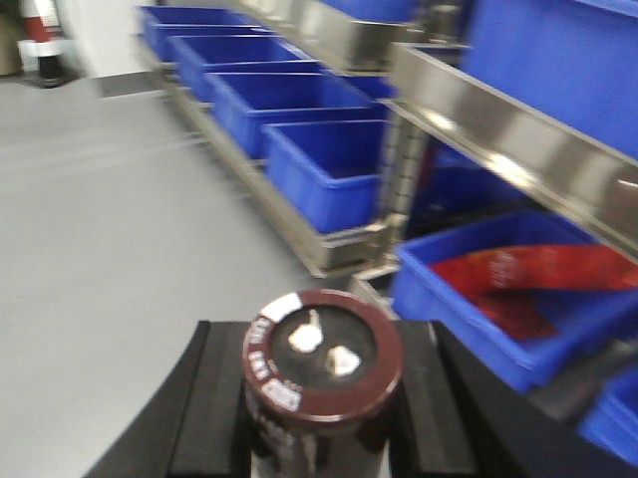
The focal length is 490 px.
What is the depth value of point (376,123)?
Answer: 64.3 in.
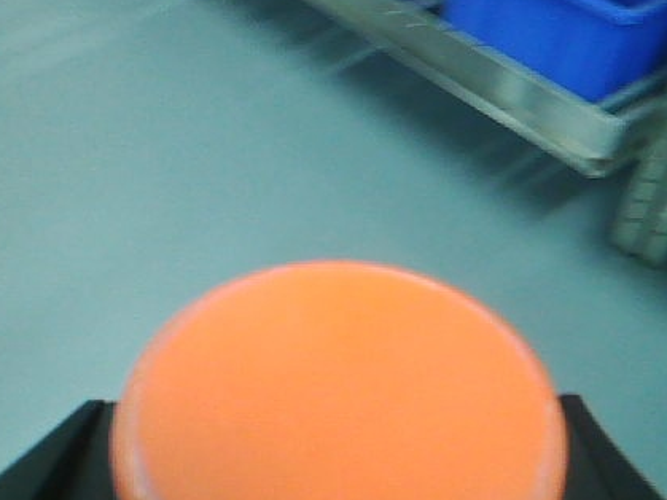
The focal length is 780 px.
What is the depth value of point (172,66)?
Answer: 80.0 in.
